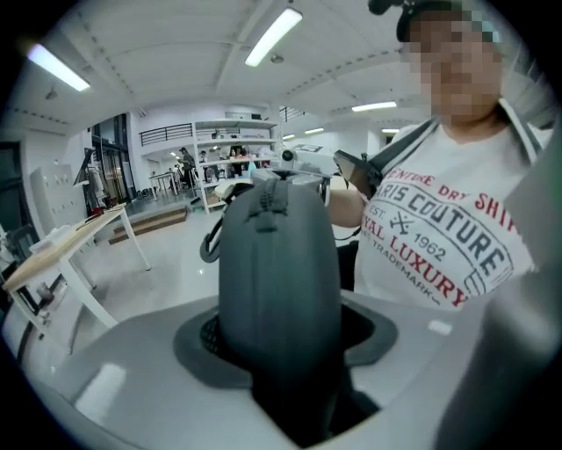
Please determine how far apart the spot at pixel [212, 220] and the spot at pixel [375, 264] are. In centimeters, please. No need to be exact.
About 243 centimeters apart.
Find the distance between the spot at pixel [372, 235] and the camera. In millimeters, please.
It's 229 millimeters away.
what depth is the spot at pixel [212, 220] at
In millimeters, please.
It's roughly 2173 millimeters from the lens.
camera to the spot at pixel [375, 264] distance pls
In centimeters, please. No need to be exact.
Around 22 centimeters.
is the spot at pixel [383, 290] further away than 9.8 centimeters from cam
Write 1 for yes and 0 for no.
1
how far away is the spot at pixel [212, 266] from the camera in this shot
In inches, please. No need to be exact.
About 50 inches from the camera.
